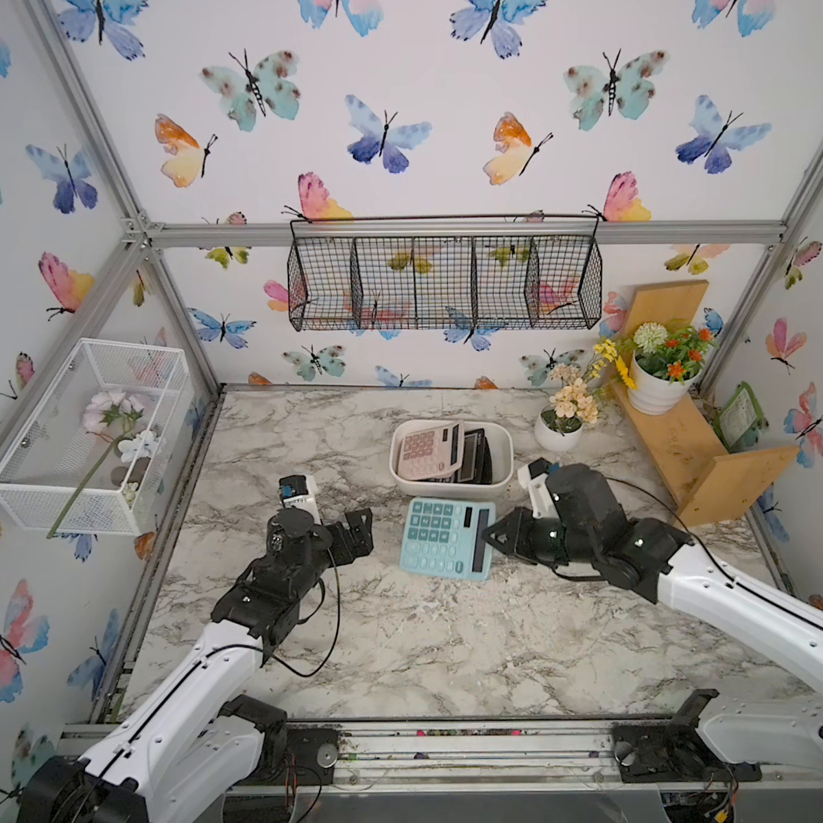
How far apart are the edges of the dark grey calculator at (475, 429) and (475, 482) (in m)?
0.116
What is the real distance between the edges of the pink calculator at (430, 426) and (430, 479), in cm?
11.9
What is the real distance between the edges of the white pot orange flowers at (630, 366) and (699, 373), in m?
0.124
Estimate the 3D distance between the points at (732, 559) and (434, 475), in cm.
57.6
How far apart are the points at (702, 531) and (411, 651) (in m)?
0.596
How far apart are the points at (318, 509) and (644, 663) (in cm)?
64.0
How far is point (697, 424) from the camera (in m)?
1.067
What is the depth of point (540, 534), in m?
0.677
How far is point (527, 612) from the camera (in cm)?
89.8
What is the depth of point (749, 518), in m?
1.031
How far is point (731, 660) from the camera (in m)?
0.843
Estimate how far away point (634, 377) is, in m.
1.019
